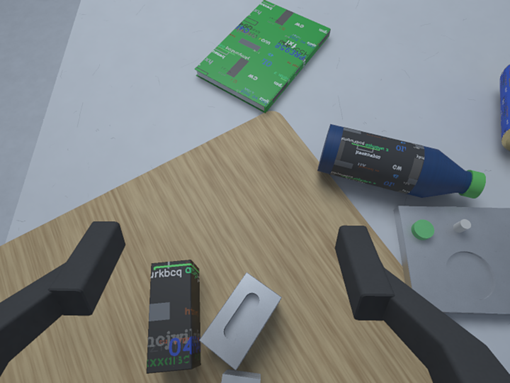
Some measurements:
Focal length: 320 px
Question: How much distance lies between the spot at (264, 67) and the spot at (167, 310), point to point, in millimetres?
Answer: about 341 millimetres

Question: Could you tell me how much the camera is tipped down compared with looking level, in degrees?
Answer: about 65°

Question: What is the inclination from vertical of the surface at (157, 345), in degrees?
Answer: about 90°

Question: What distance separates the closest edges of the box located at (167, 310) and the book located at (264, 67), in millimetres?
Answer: about 223 millimetres

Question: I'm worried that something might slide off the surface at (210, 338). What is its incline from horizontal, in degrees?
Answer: about 0°

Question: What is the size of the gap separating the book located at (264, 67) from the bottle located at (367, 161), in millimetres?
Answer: about 90 millimetres

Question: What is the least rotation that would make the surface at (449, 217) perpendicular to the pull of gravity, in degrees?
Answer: about 0°

